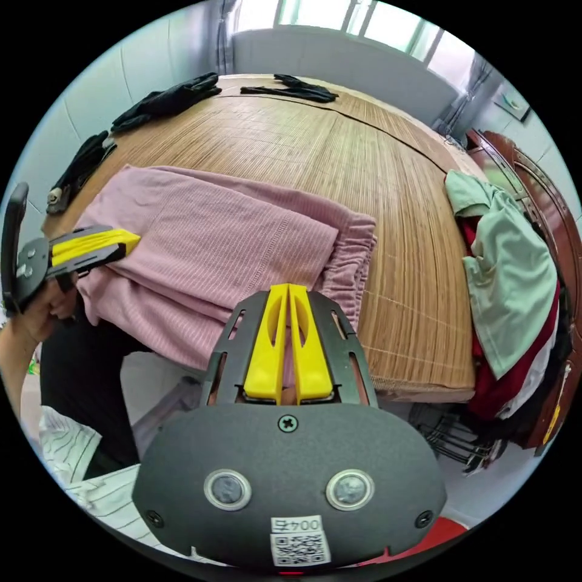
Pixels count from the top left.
The surface at x=421, y=392 or the surface at x=162, y=264, farther from camera? -> The surface at x=421, y=392.
The surface at x=237, y=254 or the surface at x=390, y=327, farther from camera? -> The surface at x=390, y=327.
The surface at x=241, y=199 or the surface at x=413, y=197, farther from camera? -> The surface at x=413, y=197.
So how far away from us is the surface at x=307, y=166 in this picture (cm)? -> 31.3 centimetres.
How far are the surface at x=237, y=254 and the surface at x=390, y=327 from each other (cm)? -> 24.8 centimetres.
